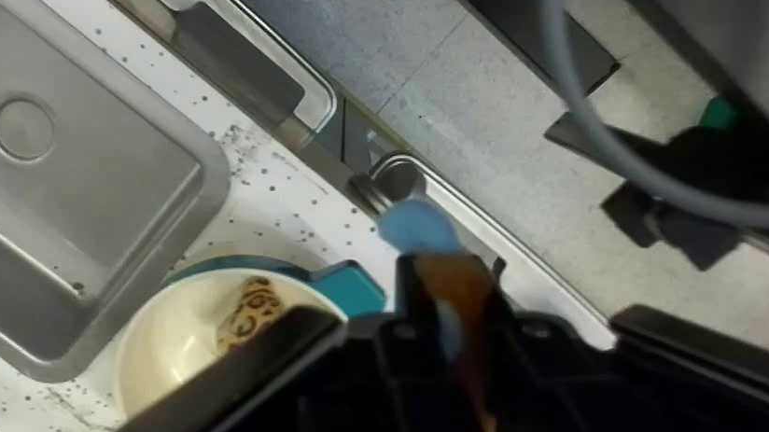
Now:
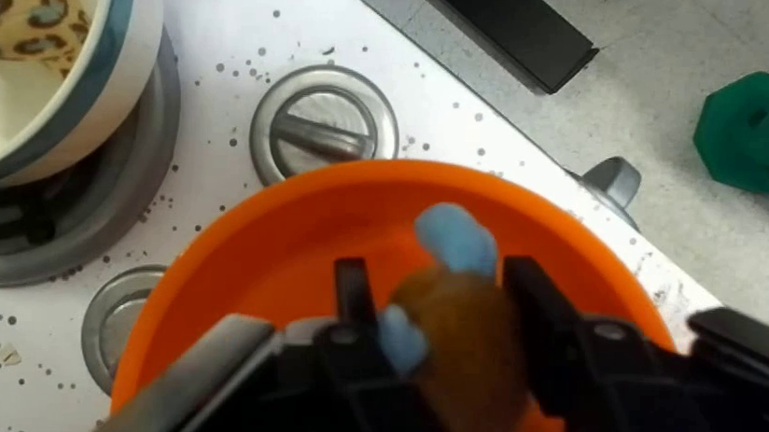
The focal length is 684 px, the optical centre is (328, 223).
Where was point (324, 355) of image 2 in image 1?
on the gripper
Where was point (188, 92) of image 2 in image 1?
hidden
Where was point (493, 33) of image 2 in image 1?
[520, 50]
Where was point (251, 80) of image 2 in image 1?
hidden
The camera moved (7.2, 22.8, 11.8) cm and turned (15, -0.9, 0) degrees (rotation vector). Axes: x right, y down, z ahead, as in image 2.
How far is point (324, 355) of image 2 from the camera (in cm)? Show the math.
Match in image 1: it moves with the camera, so can't triangulate
Depth ≈ 11.6 cm
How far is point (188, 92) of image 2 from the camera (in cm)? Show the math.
Match in image 1: hidden, so can't triangulate
Depth ≈ 25.2 cm
